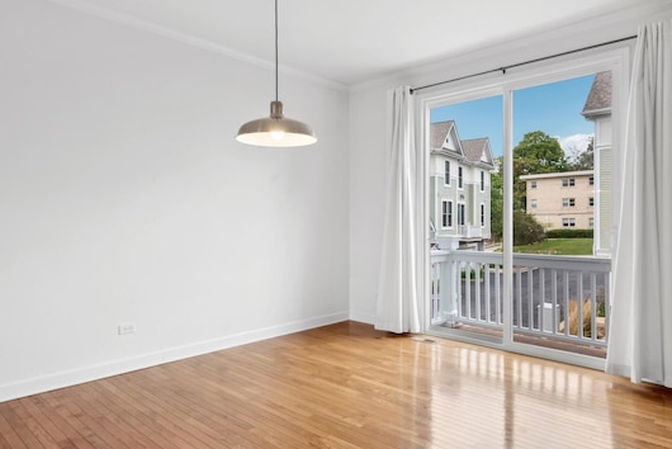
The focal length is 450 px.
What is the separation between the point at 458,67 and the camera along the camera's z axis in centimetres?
472

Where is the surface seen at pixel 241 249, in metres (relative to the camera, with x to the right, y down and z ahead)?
(-0.98, 0.26, 4.69)

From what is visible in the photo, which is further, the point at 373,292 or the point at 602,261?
the point at 373,292

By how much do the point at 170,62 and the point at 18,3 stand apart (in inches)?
45.2

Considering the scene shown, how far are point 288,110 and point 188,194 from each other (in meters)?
1.55

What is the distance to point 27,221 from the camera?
336cm

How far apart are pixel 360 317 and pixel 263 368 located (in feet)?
6.62

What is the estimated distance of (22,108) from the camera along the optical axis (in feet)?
10.9

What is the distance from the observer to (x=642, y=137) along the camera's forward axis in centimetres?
335

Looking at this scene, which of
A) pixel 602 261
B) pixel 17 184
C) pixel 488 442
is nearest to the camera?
pixel 488 442

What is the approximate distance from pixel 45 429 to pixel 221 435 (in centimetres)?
111

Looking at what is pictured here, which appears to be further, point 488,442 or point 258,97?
point 258,97

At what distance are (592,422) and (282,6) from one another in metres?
3.70

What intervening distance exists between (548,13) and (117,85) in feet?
11.9

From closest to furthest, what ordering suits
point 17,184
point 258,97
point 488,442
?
1. point 488,442
2. point 17,184
3. point 258,97

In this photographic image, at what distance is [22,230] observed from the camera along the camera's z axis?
10.9 feet

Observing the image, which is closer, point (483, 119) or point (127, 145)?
point (127, 145)

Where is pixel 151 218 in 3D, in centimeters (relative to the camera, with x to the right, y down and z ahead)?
(-163, -5, 402)

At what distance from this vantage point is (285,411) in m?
3.02

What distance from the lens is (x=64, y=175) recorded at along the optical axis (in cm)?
352

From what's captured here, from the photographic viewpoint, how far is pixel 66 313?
3537 mm

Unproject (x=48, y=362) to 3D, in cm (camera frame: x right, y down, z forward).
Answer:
(-215, 103, 345)

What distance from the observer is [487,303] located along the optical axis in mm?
5044
